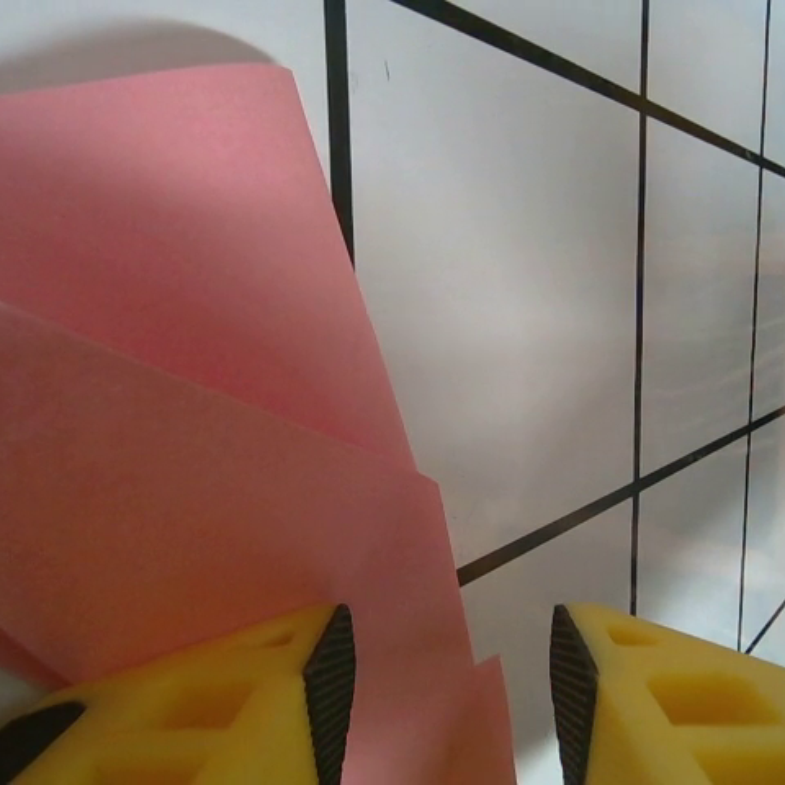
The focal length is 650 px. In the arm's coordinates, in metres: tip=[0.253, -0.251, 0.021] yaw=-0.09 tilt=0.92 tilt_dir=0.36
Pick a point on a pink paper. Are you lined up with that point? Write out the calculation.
Pink paper: at (148, 211)
Spot straight below the gripper: (382, 604)
Offset right in the picture ≈ -0.033 m
Offset up in the picture ≈ 0.057 m
Picture right, in the arm's axes = (cos(yaw), sin(yaw)) = (cos(-0.09), sin(-0.09)) = (0.996, -0.090)
Picture up, in the arm's axes = (-sin(yaw), cos(yaw)) = (0.090, 0.996)
Move = offset right × picture right + offset up × picture up = -0.033 × (0.996, -0.090) + 0.057 × (0.090, 0.996) = (-0.028, 0.060) m
Target = tip + move = (0.253, -0.251) + (-0.028, 0.060) = (0.225, -0.191) m
Distance to move = √((-0.028)² + 0.060²) = 0.066 m
Lined up (within 0.02 m)? 0.066 ≥ 0.02, so no
